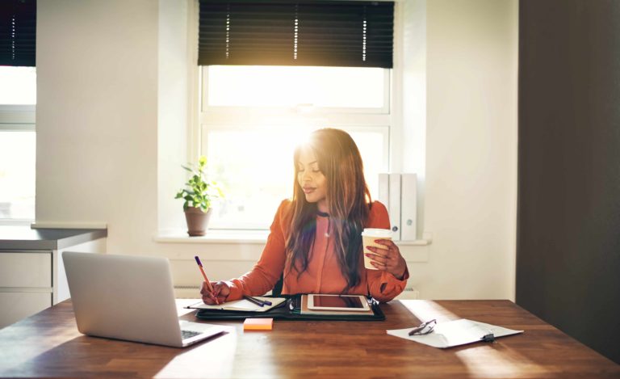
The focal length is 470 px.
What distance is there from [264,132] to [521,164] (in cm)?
152

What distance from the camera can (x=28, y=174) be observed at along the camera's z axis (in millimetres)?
2979

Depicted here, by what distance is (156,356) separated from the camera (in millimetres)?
1026

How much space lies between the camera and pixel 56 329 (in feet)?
4.00

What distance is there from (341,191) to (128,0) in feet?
5.54

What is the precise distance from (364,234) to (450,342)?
1.22 ft

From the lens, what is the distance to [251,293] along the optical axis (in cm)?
160

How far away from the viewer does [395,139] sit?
2.96 m

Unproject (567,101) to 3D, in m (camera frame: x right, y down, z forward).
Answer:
(1.19, -0.41, 2.17)

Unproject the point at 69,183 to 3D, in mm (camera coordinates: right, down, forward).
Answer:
(-1328, -31, 2574)

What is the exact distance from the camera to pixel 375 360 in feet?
3.32

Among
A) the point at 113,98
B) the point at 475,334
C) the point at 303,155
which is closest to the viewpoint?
the point at 475,334

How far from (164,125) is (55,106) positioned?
0.58m

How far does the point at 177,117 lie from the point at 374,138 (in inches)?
48.4

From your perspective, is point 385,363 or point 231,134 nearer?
point 385,363

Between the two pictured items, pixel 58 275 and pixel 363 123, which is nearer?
pixel 58 275

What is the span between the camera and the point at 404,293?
2.53m

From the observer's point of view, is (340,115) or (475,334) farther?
(340,115)

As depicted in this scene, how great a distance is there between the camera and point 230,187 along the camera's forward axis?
298 cm

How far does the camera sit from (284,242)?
6.10 ft

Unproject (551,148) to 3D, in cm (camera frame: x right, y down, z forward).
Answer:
(118, -20, 229)

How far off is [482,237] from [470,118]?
663 mm

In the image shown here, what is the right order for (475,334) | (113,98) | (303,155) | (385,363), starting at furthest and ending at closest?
(113,98), (303,155), (475,334), (385,363)
